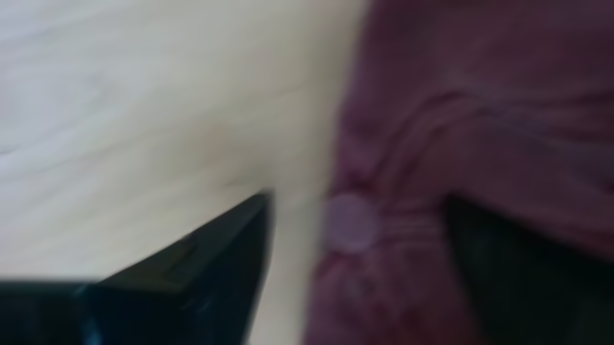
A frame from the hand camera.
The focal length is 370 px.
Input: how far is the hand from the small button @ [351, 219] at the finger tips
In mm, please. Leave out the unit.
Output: 8
